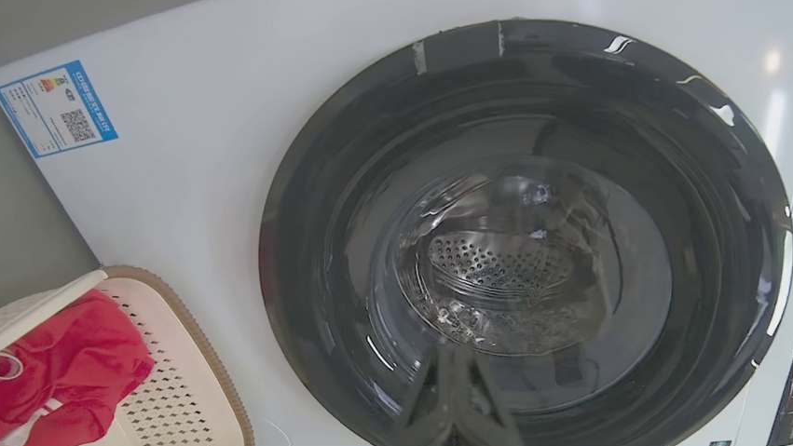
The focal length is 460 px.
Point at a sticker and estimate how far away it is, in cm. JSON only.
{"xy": [51, 104], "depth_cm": 41.7}
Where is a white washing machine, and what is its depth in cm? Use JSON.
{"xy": [581, 169], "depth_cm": 39.8}
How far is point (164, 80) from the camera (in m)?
0.39
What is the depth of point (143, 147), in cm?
42.8
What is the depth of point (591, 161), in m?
0.38
